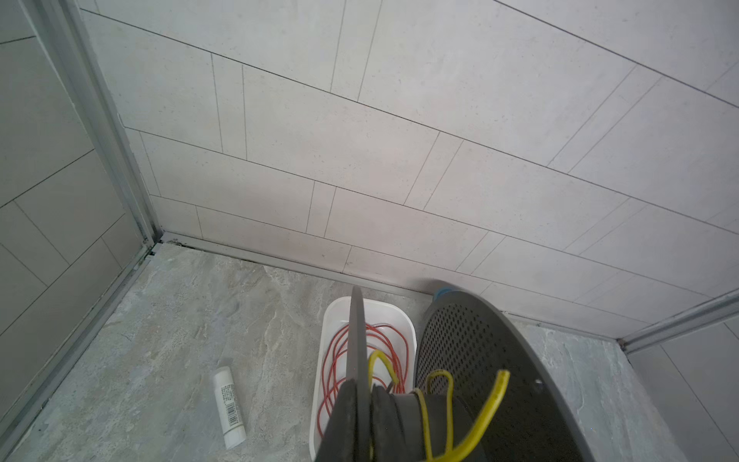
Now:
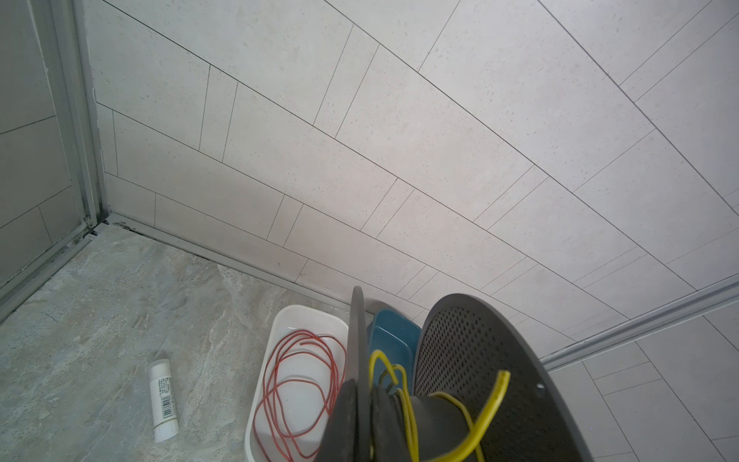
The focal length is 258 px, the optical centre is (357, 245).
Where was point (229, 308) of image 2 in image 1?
[280, 308]
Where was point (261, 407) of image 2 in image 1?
[323, 406]
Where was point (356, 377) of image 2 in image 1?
on the gripper
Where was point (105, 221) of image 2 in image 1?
[160, 240]
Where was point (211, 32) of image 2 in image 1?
[203, 14]
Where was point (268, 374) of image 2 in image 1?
[326, 372]
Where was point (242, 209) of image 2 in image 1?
[277, 205]
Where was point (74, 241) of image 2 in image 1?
[139, 264]
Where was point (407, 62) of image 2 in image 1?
out of view
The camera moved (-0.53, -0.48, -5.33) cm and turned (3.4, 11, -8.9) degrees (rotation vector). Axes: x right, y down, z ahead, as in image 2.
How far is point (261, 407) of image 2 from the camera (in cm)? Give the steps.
In image 1: (323, 406)
Lens distortion: small, but non-square pixels can throw off triangulation
Depth by eye ≈ 42.0 cm
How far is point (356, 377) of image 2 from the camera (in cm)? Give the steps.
In image 1: it moves with the camera, so can't triangulate
Depth by eye ≈ 8.8 cm
